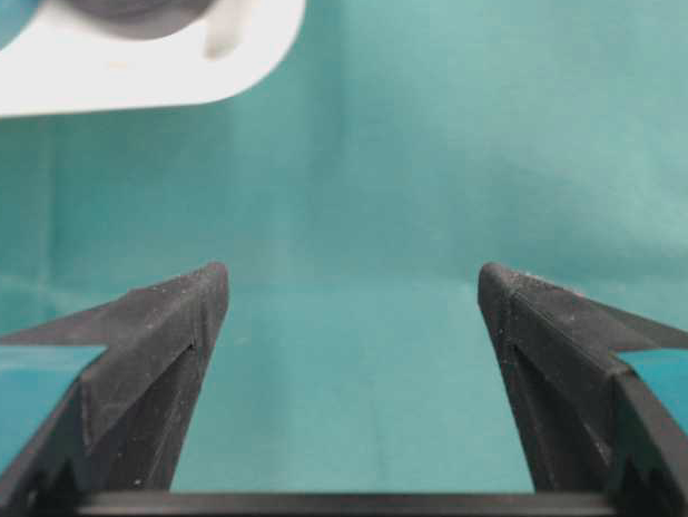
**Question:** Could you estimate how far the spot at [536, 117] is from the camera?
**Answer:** 9.9 inches

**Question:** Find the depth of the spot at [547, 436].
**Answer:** 5.1 inches

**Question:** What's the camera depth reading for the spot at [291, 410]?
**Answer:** 10.0 inches

